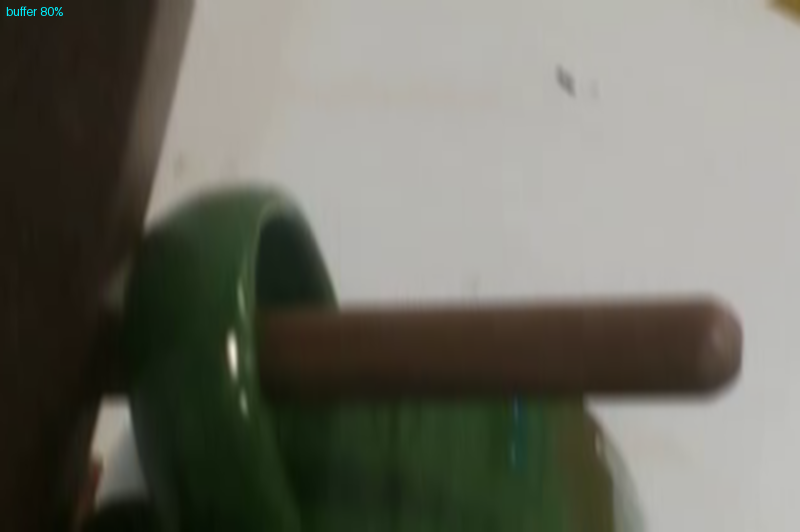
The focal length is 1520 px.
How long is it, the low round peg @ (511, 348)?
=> 4.5 cm.
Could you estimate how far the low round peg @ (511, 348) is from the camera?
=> 14.0 cm.
